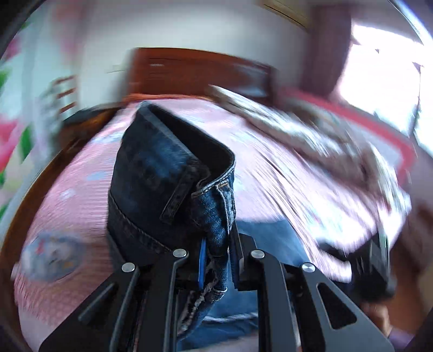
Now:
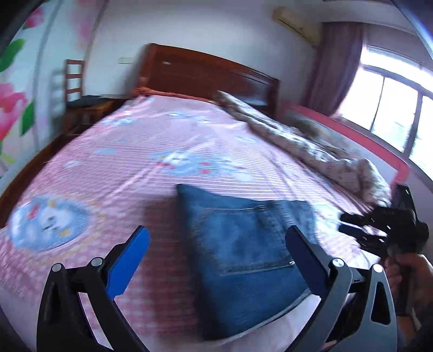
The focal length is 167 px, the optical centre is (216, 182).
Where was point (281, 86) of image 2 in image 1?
[277, 73]
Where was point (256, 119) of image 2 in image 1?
[252, 112]
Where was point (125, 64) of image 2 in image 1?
[114, 72]
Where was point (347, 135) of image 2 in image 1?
[349, 118]
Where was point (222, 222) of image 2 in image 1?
hidden
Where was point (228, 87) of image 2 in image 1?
[223, 80]
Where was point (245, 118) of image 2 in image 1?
[241, 112]
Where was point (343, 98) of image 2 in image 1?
[339, 80]
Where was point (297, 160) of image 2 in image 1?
[298, 155]
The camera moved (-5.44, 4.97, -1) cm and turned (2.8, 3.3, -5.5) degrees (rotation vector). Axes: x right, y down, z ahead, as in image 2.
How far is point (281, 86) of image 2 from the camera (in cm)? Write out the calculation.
Match in image 1: (277, 73)
Lens distortion: too large to triangulate
Estimated depth ≈ 200.1 cm
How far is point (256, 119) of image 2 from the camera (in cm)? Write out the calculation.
Match in image 1: (252, 112)
Lens distortion: too large to triangulate
Estimated depth ≈ 121.6 cm
